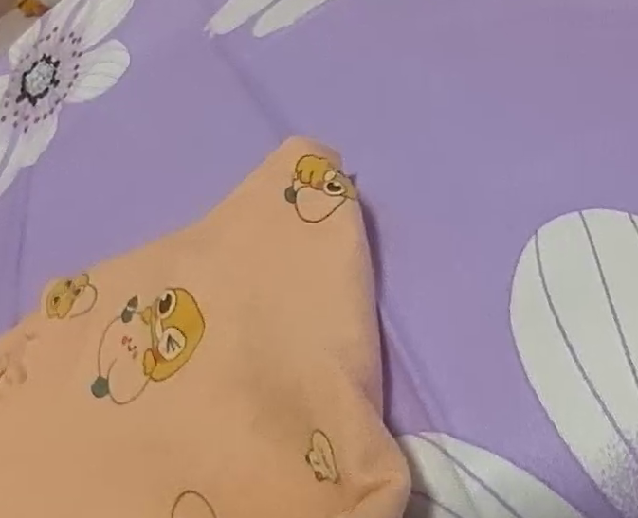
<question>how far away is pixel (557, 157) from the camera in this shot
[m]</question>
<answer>0.158</answer>
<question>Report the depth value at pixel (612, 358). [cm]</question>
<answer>10.9</answer>
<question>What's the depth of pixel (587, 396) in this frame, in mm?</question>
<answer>106</answer>
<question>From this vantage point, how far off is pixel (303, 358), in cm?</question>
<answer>13.5</answer>
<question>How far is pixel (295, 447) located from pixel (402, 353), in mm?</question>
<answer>33</answer>
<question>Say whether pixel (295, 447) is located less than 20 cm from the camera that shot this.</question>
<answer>Yes</answer>
